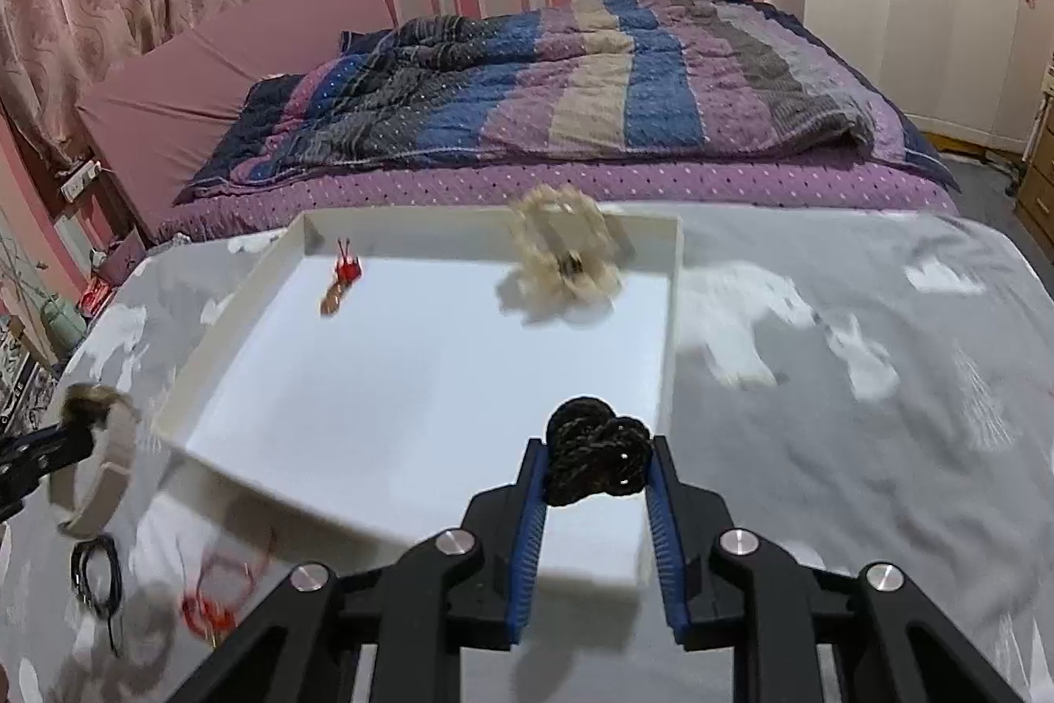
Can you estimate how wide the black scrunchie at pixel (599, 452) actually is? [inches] That'd be about 1.0 in.
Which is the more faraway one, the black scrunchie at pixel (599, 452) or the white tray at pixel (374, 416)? It would be the white tray.
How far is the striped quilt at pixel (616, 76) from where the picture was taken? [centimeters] The striped quilt at pixel (616, 76) sits about 120.1 cm away.
